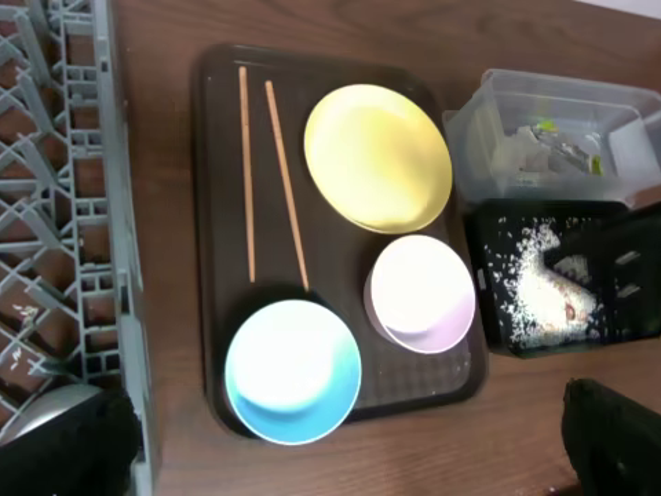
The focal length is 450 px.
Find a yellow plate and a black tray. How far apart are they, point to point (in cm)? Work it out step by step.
Yellow plate: at (376, 153), depth ~ 52.6 cm
Black tray: at (413, 380), depth ~ 47.0 cm
Difference in the image plane ~ 25.3 cm
Depth difference = 52.6 - 47.0 = 5.6 cm
Distance = sqrt(difference in the image plane**2 + depth difference**2) = sqrt(25.3**2 + 5.6**2) = 25.9 cm
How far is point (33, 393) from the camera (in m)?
0.348
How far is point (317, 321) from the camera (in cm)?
41.6
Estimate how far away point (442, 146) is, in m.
0.543
